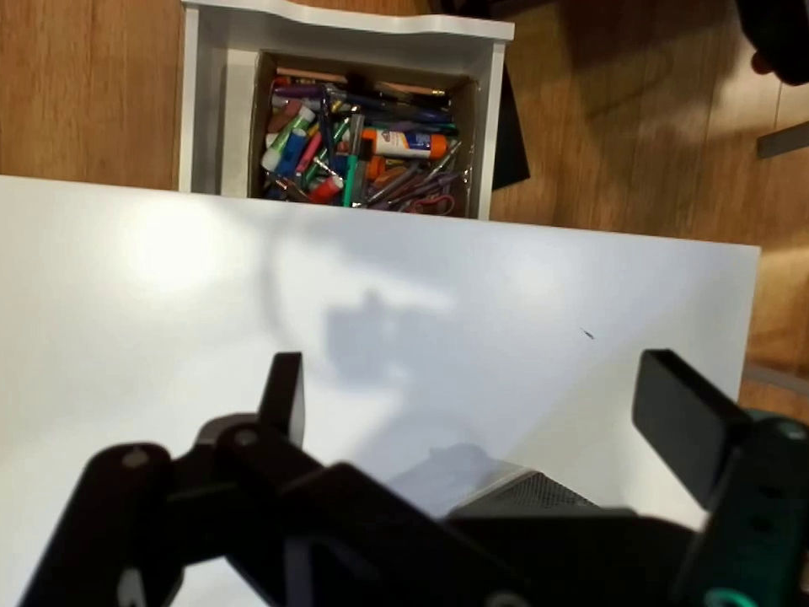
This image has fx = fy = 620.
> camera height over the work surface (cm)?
36.6
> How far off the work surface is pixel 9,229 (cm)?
0.0
